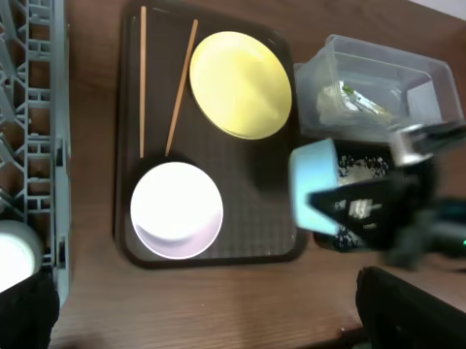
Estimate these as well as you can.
1. To centre the light-blue bowl at x=313, y=163 in a zoomed-in view, which direction should the image itself be dragged, left or right? Return JSON.
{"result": "left"}
2. After turning this image 90 degrees to the right, is the light-blue bowl at x=313, y=163 in the bottom or top half? Return JSON.
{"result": "bottom"}
